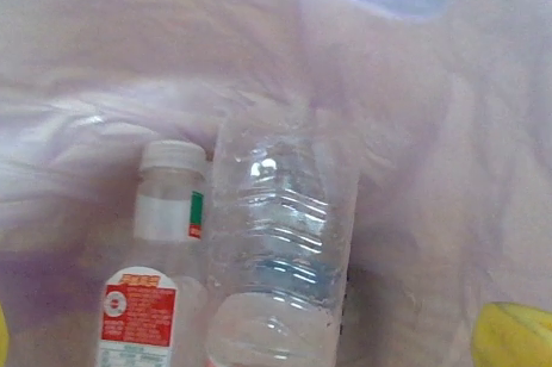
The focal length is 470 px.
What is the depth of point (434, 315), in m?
0.238
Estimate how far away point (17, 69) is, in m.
0.161
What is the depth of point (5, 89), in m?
0.166
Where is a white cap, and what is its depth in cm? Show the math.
Position in the image: (159, 154)
Endpoints: (142, 154), (205, 160)
Span in pixels = √((205 - 142)² + (160 - 154)²) = 63 px
Real span ≈ 3.8 cm
Depth = focal length × real span / span in pixels = 470 × 3.8 / 63 = 28.3 cm
